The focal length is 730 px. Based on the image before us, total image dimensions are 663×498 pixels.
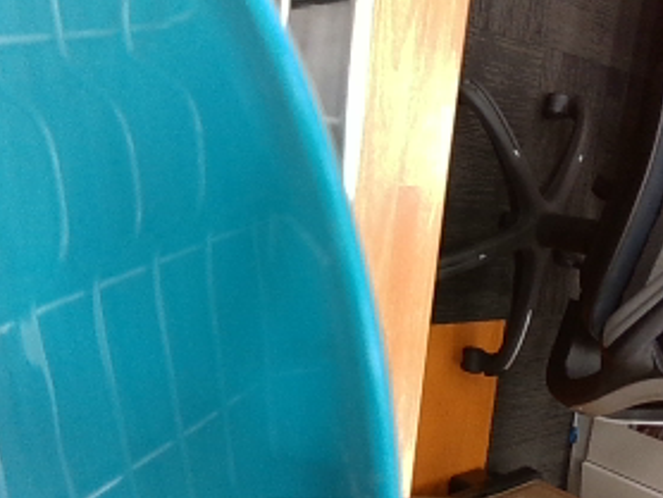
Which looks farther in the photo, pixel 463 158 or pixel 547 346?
pixel 547 346

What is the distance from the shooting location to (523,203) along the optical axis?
1.385 m

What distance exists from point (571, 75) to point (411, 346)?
1386mm

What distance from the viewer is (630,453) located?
5.767ft

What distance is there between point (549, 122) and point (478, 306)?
0.438 m

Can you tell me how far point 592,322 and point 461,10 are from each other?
0.812 m

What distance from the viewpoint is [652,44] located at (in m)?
1.828

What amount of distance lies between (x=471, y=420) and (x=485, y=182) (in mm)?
526

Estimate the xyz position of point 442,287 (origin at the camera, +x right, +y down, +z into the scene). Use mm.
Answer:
(225, 77, 1477)

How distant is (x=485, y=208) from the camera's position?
151.1cm

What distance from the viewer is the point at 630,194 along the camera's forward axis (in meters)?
1.086

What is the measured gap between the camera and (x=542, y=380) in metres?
1.747

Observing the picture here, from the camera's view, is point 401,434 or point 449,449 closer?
point 401,434

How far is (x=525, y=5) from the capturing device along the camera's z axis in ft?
4.958

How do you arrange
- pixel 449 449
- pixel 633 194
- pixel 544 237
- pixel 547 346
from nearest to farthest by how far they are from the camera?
1. pixel 633 194
2. pixel 544 237
3. pixel 449 449
4. pixel 547 346

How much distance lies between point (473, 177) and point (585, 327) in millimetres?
402

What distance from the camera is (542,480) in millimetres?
1576

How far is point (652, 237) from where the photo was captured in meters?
1.119

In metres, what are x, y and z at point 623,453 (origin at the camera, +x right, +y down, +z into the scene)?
(0.705, 0.495, 1.771)

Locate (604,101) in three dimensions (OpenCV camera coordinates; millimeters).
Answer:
(644, -349, 1737)

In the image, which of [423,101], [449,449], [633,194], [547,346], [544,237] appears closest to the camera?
[423,101]

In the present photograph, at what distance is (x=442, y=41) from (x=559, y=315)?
146.0 cm
